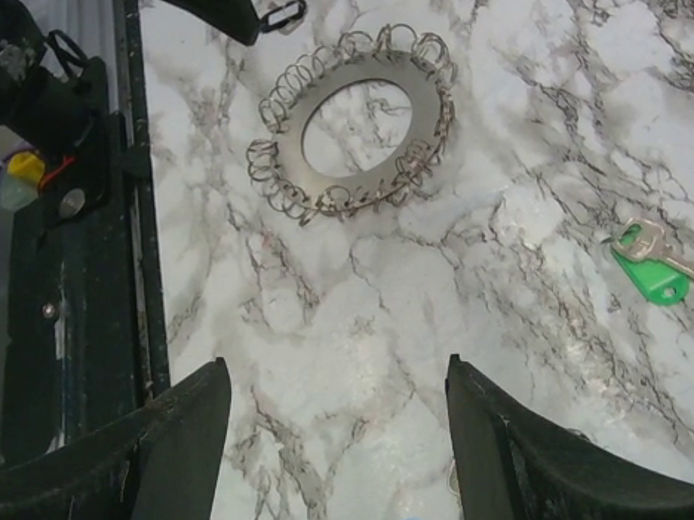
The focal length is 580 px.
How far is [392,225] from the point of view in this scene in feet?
1.23

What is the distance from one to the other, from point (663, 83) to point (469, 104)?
4.59 inches

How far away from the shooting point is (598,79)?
14.24 inches

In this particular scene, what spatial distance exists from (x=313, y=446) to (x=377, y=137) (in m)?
0.22

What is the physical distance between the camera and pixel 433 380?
1.042ft

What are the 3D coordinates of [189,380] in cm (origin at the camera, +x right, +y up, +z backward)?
(-3.6, -2.8, -13.3)

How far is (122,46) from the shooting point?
0.62 meters

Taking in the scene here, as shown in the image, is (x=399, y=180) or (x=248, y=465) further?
(x=399, y=180)

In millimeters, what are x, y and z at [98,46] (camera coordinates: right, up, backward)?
(-265, 227, -639)

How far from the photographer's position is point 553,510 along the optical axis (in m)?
0.07

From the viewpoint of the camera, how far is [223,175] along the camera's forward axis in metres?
0.46

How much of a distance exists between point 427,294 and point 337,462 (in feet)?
0.36

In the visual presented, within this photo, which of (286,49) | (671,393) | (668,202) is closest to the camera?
(671,393)

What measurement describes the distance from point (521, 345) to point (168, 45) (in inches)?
18.17

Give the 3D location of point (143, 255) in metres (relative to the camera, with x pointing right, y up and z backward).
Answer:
(-0.162, 0.003, -0.469)

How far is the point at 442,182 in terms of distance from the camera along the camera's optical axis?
37.5 cm

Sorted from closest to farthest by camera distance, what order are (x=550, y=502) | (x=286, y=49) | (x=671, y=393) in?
(x=550, y=502), (x=671, y=393), (x=286, y=49)

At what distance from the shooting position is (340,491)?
0.31 metres

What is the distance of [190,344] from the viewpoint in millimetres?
401

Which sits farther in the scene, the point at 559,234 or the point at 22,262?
the point at 22,262

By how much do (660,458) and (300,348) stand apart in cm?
20.6

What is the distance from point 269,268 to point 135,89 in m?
0.28

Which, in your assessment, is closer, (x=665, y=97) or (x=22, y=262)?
(x=665, y=97)
